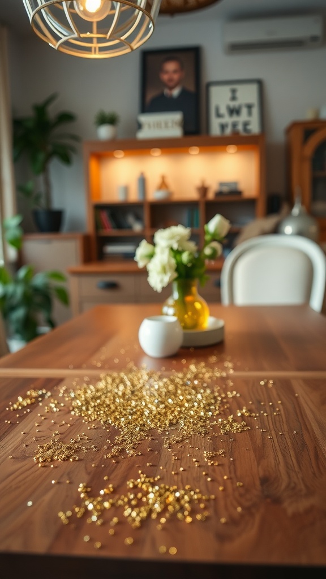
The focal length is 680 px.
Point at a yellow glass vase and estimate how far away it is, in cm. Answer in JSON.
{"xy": [187, 305], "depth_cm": 195.2}
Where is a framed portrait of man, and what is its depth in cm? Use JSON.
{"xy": [171, 85], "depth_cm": 397.1}
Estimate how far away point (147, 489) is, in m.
1.321
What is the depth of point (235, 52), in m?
3.936
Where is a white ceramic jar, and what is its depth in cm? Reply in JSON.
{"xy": [161, 336], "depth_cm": 179.6}
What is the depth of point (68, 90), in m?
4.111
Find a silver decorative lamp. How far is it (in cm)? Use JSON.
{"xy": [300, 221], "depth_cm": 346.1}
